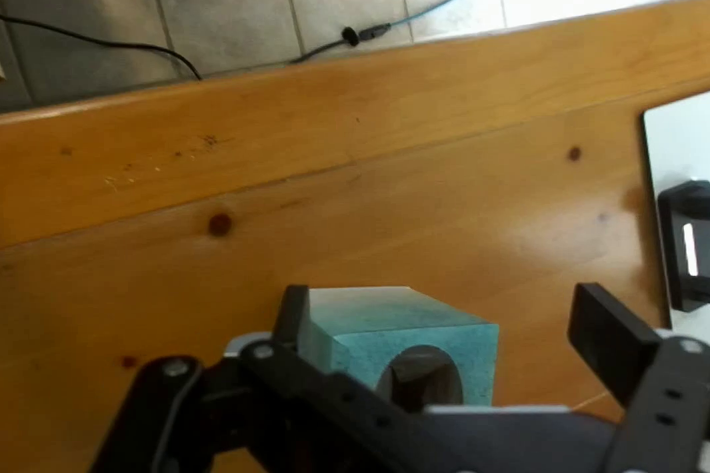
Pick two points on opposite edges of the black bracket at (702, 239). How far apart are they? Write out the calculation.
Real span ≈ 14.2 cm
Endpoints: (696, 180), (709, 303)
Span in pixels = √((709 - 696)² + (303 - 180)²) = 124 px
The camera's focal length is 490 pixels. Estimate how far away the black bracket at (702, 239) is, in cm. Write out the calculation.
Distance = focal length · real span / span in pixels = 490 · 14.2 / 124 = 56.1 cm
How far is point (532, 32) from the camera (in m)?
0.462
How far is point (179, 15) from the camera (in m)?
1.180
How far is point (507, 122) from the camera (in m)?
0.463
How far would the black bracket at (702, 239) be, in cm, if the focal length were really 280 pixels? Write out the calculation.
Distance = focal length · real span / span in pixels = 280 · 14.2 / 124 = 32.1 cm
